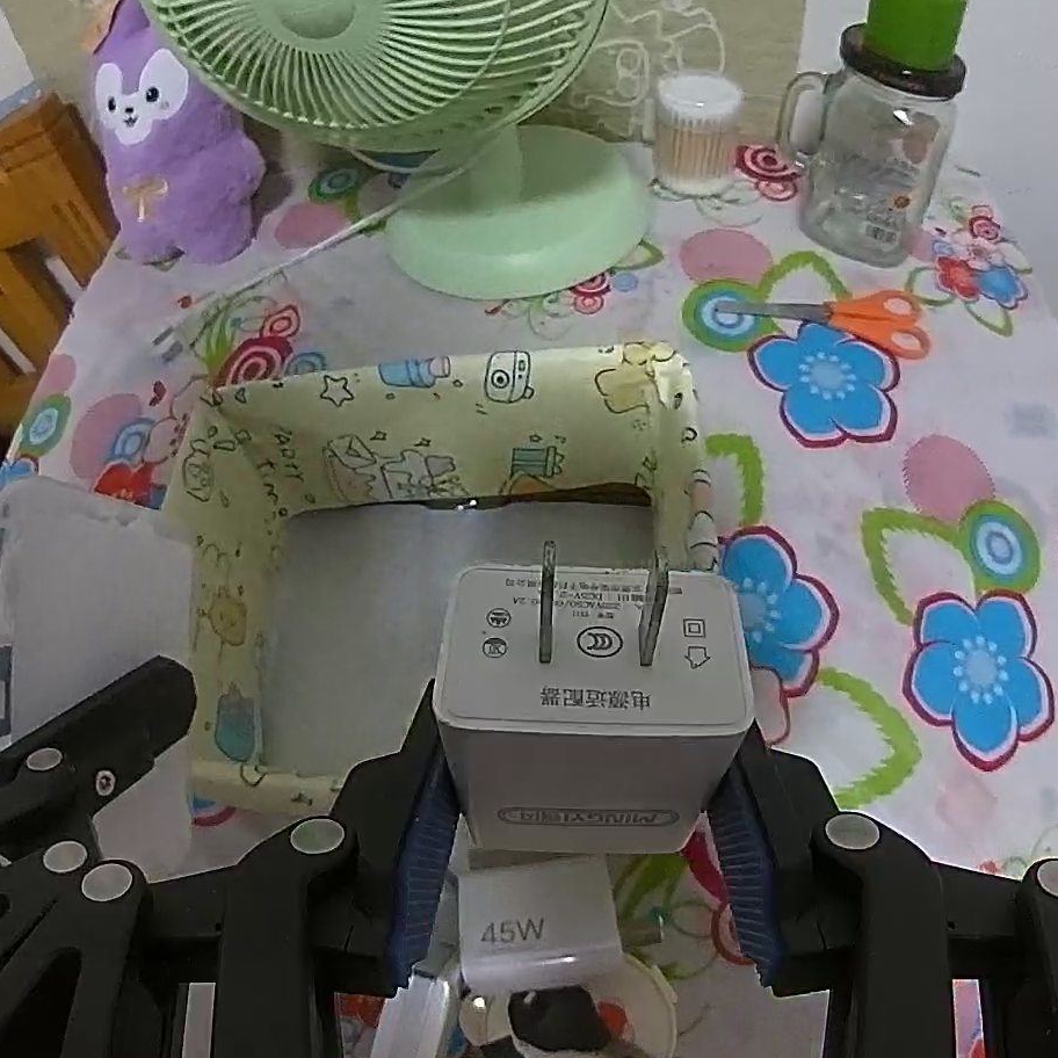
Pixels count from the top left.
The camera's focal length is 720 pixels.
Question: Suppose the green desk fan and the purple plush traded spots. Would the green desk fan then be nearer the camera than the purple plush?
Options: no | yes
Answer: no

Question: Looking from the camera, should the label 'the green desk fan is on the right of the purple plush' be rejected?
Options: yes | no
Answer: no

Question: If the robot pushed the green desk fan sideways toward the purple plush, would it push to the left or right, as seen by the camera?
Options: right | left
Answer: left

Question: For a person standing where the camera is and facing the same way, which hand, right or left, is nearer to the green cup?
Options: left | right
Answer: right

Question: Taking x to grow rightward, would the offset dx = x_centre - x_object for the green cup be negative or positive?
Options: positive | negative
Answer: negative

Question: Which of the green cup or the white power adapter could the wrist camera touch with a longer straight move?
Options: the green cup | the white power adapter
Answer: the green cup

